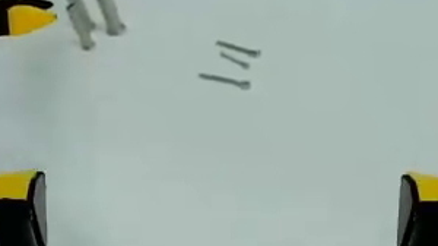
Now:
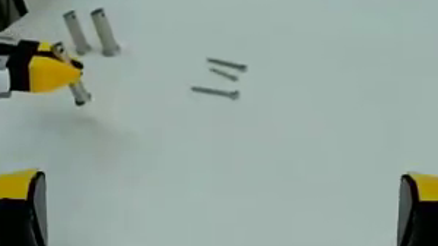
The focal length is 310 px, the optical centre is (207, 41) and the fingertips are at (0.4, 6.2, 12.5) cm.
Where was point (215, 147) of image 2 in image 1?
[222, 141]
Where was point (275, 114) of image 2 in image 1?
[287, 107]
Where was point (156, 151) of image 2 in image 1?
[160, 142]
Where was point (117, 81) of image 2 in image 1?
[122, 62]
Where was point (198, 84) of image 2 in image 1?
[207, 71]
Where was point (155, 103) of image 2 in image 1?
[160, 88]
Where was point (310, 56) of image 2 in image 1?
[326, 43]
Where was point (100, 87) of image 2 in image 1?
[103, 68]
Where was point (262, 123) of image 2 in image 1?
[273, 117]
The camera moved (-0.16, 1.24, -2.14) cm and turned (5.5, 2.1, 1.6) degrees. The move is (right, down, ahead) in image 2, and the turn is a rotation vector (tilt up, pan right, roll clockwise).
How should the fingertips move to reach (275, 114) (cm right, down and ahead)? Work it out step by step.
Match in image 1: (287, 107)
Lens distortion: small
With the camera's turn undone = (287, 107) rotated by (-5.5, -2.1, -1.6) degrees = (279, 136)
Shift in y = 136 - 114 = 22 px
Pixels from centre = 136 - 41 = 95 px
Depth = (focal length * move down - pixels from centre * move ahead) / shift = (310 * 1.24 - 95 * (-2.14)) / 22 = (384.4 - (-203.3)) / 22 = 587.7 / 22 = 26.7 cm
Right of the camera: about 6.0 cm
Down from the camera: about 6.6 cm
From the fingertips = (right, down, depth) - fingertips = (6.0, 6.6, 26.7) - (0.4, 6.2, 12.5) = (5.6, 0.4, 14.2) cm
Between the fingers? no
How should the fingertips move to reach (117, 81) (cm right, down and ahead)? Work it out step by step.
Match in image 1: (122, 62)
Lens distortion: small
With the camera's turn undone = (122, 62) rotated by (-5.5, -2.1, -1.6) degrees = (110, 95)
Shift in y = 95 - 81 = 14 px
Pixels from centre = 95 - 41 = 54 px
Depth = (focal length * move down - pixels from centre * move ahead) / shift = (310 * 1.24 - 54 * (-2.14)) / 14 = (384.4 - (-115.56)) / 14 = 499.96 / 14 = 35.7 cm
Right of the camera: about -10.8 cm
Down from the camera: about 4.8 cm
From the fingertips = (right, down, depth) - fingertips = (-10.8, 4.8, 35.7) - (0.4, 6.2, 12.5) = (-11.2, -1.4, 23.2) cm
Between the fingers? no
